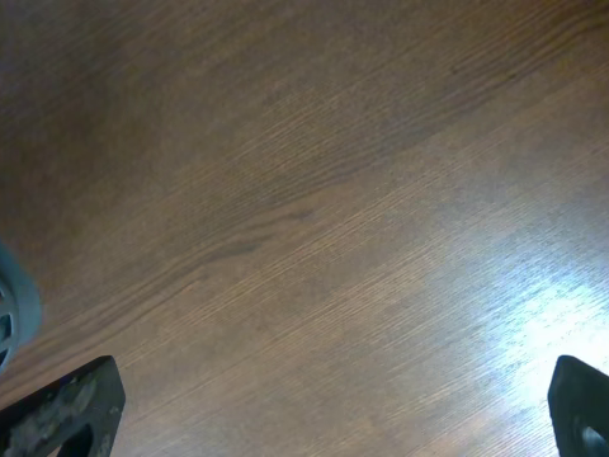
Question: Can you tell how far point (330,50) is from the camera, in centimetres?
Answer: The range from the camera to point (330,50) is 31.4 cm.

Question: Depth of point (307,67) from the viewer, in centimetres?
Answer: In this image, the depth of point (307,67) is roughly 31.6 cm.

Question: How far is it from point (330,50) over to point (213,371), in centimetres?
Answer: Going straight from point (330,50) to point (213,371) covers 27.3 cm.

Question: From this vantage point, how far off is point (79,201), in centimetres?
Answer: The distance between the lens and point (79,201) is 33.9 cm.

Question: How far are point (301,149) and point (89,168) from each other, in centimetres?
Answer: The straight-line distance between point (301,149) and point (89,168) is 16.6 cm.

